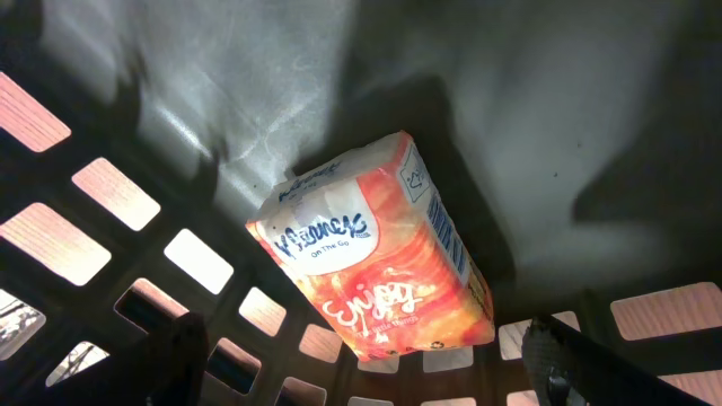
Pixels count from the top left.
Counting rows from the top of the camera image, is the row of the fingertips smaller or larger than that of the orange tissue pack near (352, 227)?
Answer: Larger.
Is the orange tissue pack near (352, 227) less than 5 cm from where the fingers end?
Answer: Yep.
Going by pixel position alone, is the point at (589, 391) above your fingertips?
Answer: Nope.
